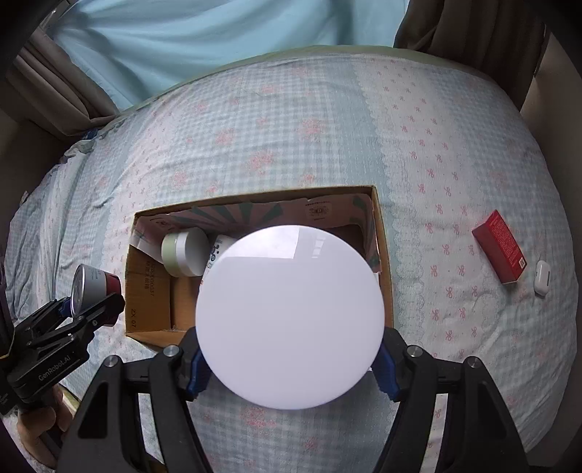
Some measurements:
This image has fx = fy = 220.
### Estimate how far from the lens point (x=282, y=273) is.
It's about 0.077 meters away.

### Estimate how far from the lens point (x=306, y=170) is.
It's about 0.324 meters away.

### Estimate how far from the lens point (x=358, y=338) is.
It's about 0.065 meters away.

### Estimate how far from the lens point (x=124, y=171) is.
It's about 0.438 meters away.

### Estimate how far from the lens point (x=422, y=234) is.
It's about 0.272 meters away.

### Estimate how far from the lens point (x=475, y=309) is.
It's about 0.232 meters away.

